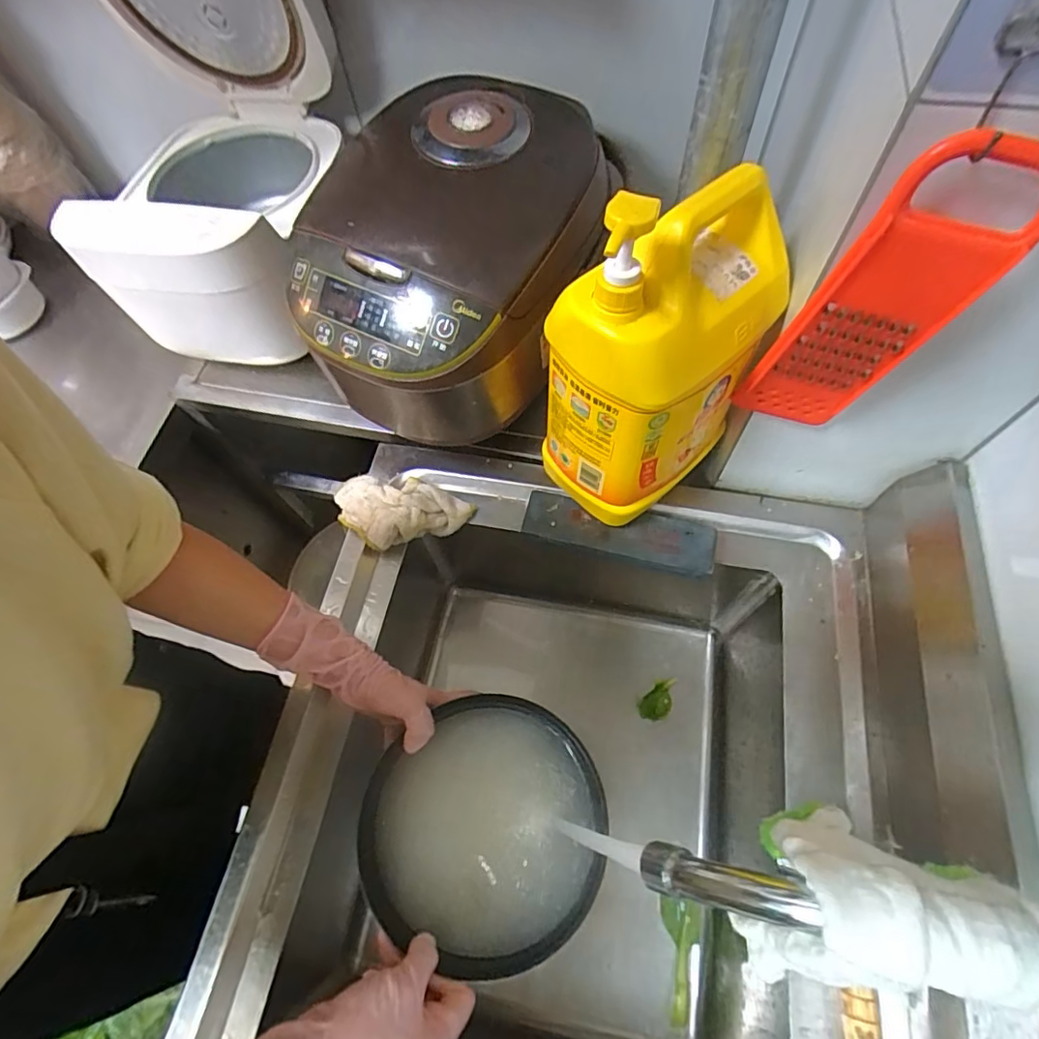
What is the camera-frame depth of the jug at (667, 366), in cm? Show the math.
Opposite edges: (756, 164), (583, 508)
True size parallel to the image plane ~ 33.1 cm
Apparent size = sqrt((756 - 583)**2 + (508 - 164)**2) = 385 px
Focal length ~ 540 px
Distance = focal length * true size / apparent size = 540 * 33.1 / 385 = 46.4 cm
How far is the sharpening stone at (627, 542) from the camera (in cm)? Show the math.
Opposite edges: (524, 510), (715, 552)
True size parallel to the image plane ~ 21.1 cm
Apparent size = sqrt((715 - 524)**2 + (552 - 510)**2) = 196 px
Distance = focal length * true size / apparent size = 540 * 21.1 / 196 = 58.1 cm
